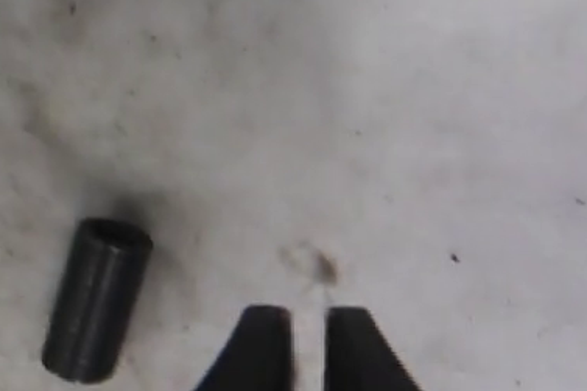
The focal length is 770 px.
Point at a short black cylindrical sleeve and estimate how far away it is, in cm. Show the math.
Location: (98, 298)
Opposite edges: (70, 380), (119, 220)
Apparent size = √((119 - 70)² + (380 - 220)²) = 167 px
Physical size ≈ 3.8 cm
Depth = focal length · physical size / apparent size = 770 · 3.8 / 167 = 17.5 cm
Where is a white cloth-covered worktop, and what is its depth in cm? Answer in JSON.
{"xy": [525, 35], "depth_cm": 17.6}
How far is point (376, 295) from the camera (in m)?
0.19
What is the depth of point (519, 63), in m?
0.18
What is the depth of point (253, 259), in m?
0.19
